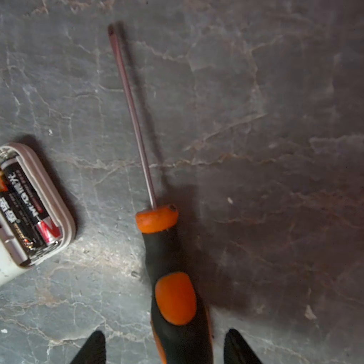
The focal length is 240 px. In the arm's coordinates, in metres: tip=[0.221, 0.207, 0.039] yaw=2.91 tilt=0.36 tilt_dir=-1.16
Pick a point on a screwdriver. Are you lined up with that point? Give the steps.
Screwdriver: pixel (175, 297)
Spot straight below the gripper: (162, 334)
Offset right in the picture ≈ 0.005 m
Offset up in the picture ≈ 0.015 m
Picture right, in the arm's axes = (cos(yaw), sin(yaw)) = (cos(2.91), sin(2.91)) = (-0.973, 0.230)
Picture up, in the arm's axes = (-sin(yaw), cos(yaw)) = (-0.230, -0.973)
Move = offset right × picture right + offset up × picture up = 0.005 × (-0.973, 0.230) + 0.015 × (-0.230, -0.973) = (-0.008, -0.013) m
Target = tip + move = (0.221, 0.207) + (-0.008, -0.013) = (0.213, 0.194) m
Distance to move = √((-0.008)² + (-0.013)²) = 0.015 m
Lined up (within 0.02 m)? 0.015 < 0.02, so yes
